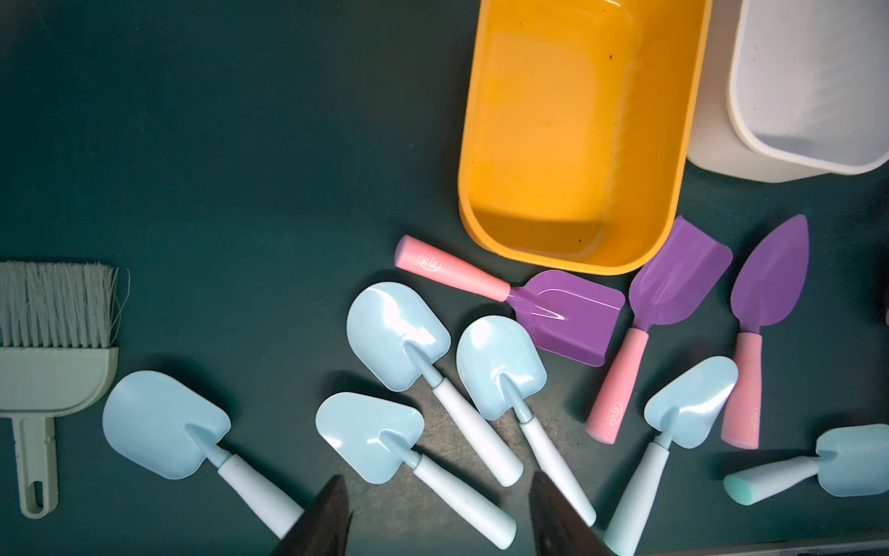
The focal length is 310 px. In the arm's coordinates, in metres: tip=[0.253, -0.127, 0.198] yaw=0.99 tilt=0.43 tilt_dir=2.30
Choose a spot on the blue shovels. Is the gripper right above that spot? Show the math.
Blue shovels: at (397, 331)
Spot straight below the gripper: (417, 341)
Offset right in the image: about -0.016 m
Offset up in the image: about 0.008 m
Image right, in the arm's axes = (cos(yaw), sin(yaw)) = (cos(0.99), sin(0.99)) = (0.549, 0.836)
Image up, in the arm's axes = (-sin(yaw), cos(yaw)) = (-0.836, 0.549)
Move = offset right * image right + offset up * image up = -0.016 * (0.549, 0.836) + 0.008 * (-0.836, 0.549) = (-0.015, -0.009) m
New position = tip + move = (0.253, -0.127) + (-0.015, -0.009) = (0.238, -0.136) m
Length of the move = sqrt((-0.015)^2 + (-0.009)^2) = 0.017 m
Lined up (within 0.02 m)? 0.017 < 0.02, so yes
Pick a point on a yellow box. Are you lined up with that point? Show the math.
Yellow box: at (576, 265)
Spot straight below the gripper: (417, 341)
Offset right in the image: about 0.114 m
Offset up in the image: about 0.061 m
Image right, in the arm's axes = (cos(yaw), sin(yaw)) = (cos(0.99), sin(0.99)) = (0.549, 0.836)
Image up, in the arm's axes = (-sin(yaw), cos(yaw)) = (-0.836, 0.549)
Move = offset right * image right + offset up * image up = 0.114 * (0.549, 0.836) + 0.061 * (-0.836, 0.549) = (0.012, 0.129) m
New position = tip + move = (0.253, -0.127) + (0.012, 0.129) = (0.265, 0.002) m
Length of the move = sqrt(0.012^2 + 0.129^2) = 0.130 m
Lined up (within 0.02 m)? 0.130 >= 0.02, so no
